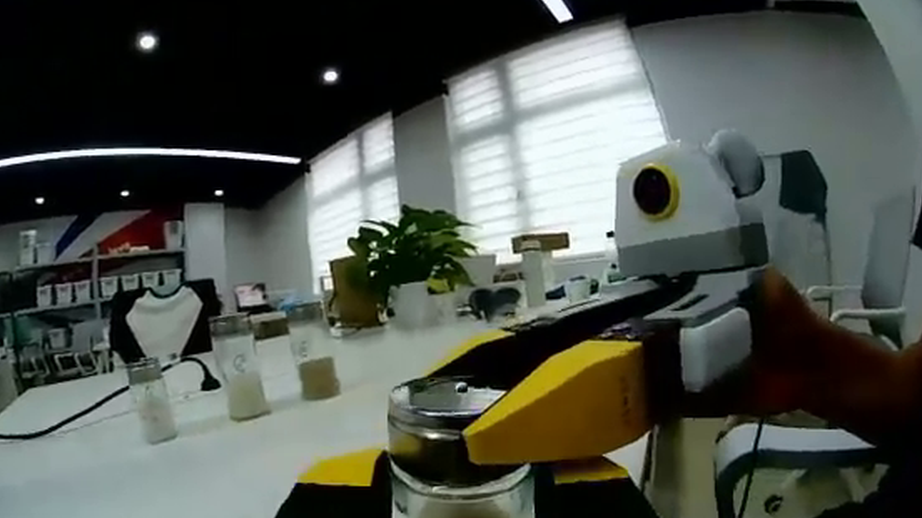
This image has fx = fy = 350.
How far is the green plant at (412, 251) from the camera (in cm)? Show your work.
Actual size: about 30.7 cm
Edges: (362, 266), (461, 237)
Size in the image = sqrt((461 - 362)^2 + (266 - 237)^2) = 103 px
Distance from the camera = focal length * actual size / size in the image = 350 * 30.7 / 103 = 104.3 cm
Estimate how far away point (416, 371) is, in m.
0.50
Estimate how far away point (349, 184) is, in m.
3.58
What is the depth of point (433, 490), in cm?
8.7
